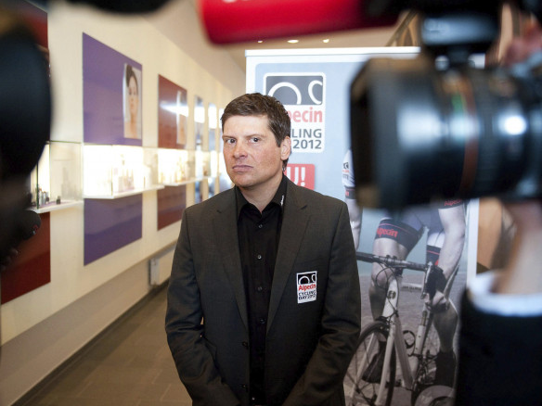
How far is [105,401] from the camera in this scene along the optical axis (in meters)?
3.17

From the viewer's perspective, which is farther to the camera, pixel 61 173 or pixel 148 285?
pixel 148 285

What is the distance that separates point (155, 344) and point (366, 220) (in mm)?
2566

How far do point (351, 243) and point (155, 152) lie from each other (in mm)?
3763

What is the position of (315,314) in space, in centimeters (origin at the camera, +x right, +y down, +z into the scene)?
(15, 37, 160)

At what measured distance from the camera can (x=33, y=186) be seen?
8.77ft

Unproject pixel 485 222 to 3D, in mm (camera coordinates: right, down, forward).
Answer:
(1394, 130, 3162)

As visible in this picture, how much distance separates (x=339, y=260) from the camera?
63.3 inches

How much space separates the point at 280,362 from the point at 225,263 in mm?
360

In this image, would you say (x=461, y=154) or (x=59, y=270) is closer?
(x=461, y=154)

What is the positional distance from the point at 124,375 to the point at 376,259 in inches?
87.1

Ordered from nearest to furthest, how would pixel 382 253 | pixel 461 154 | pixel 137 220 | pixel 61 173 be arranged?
pixel 461 154
pixel 382 253
pixel 61 173
pixel 137 220

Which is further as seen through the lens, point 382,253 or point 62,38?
point 62,38

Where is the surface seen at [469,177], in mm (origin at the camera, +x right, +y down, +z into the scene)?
(199, -26, 490)

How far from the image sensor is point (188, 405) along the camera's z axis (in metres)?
3.17

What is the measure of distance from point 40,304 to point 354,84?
9.83ft

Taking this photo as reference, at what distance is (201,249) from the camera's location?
5.18 feet

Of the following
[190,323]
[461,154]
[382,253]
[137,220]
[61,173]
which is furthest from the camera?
[137,220]

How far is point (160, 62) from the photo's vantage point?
5.15 meters

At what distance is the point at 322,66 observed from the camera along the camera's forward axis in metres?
2.38

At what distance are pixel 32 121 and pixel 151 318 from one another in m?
4.69

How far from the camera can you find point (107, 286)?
438 cm

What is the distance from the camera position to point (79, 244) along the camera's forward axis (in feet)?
11.5
